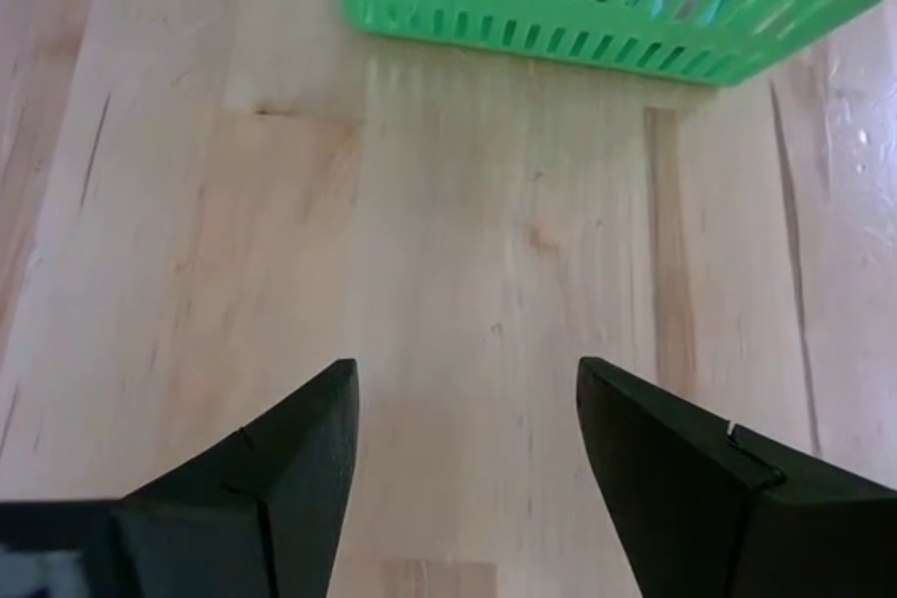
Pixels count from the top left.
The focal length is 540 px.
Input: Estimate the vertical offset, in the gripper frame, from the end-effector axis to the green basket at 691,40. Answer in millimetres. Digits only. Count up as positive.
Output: 71
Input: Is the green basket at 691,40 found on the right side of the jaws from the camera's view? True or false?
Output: true
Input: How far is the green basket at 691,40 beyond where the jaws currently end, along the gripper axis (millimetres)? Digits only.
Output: 69
